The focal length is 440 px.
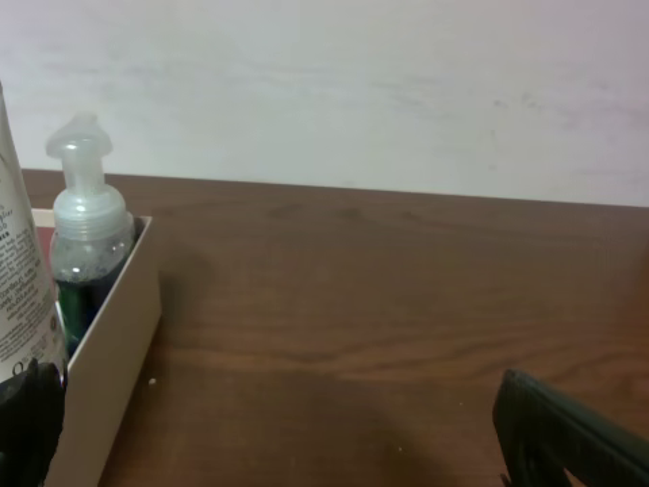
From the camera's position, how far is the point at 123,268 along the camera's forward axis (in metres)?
0.259

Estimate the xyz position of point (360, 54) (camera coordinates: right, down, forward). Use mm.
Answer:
(42, -228, 535)

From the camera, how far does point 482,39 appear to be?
0.538 m

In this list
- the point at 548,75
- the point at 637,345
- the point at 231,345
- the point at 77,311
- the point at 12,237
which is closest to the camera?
the point at 12,237

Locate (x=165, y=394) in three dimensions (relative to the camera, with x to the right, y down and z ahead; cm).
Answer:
(-11.0, 10.4, 29.2)

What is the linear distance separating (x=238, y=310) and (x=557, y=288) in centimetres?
32.0

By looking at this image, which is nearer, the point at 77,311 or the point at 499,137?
the point at 77,311

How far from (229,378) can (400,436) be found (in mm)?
123

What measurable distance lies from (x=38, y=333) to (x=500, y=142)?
1.922 ft

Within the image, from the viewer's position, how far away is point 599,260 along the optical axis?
52.6 centimetres

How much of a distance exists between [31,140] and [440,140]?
21.77 inches

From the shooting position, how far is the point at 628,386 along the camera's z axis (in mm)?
357

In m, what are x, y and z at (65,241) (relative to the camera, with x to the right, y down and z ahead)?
(-0.154, -0.001, 0.246)

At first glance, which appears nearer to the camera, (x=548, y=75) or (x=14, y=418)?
(x=14, y=418)

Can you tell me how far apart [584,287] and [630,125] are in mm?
275

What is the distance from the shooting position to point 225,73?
0.533m

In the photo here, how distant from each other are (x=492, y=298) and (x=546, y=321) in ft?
0.157

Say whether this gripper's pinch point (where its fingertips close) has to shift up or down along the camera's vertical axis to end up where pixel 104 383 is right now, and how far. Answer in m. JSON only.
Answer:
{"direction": "down", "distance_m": 0.044}

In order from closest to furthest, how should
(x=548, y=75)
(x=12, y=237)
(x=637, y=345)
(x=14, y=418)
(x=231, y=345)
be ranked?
(x=14, y=418)
(x=12, y=237)
(x=231, y=345)
(x=637, y=345)
(x=548, y=75)

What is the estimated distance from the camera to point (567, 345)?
39.1cm

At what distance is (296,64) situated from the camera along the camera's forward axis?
1.751 ft

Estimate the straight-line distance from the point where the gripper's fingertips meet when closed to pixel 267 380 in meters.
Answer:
0.232

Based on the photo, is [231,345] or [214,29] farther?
[214,29]

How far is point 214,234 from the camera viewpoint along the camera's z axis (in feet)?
1.580

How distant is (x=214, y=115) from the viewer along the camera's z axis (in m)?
0.558

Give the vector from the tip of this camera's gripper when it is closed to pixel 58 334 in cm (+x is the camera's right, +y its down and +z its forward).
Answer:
(-11.4, 0.9, 9.9)

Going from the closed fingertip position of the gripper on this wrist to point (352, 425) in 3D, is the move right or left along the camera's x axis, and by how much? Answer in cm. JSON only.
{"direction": "right", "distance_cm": 2.8}
